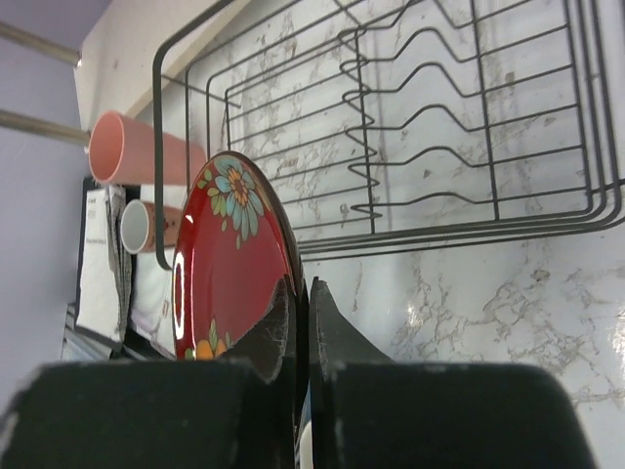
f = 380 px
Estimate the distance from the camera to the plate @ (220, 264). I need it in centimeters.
20.8 cm
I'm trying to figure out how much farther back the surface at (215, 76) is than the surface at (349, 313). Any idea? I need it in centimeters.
11.9 cm
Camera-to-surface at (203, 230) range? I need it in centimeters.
22.0 cm
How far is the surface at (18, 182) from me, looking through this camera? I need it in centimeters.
68.1 cm
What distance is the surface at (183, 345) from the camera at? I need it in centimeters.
24.5 cm
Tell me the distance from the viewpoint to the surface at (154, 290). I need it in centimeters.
60.6 cm
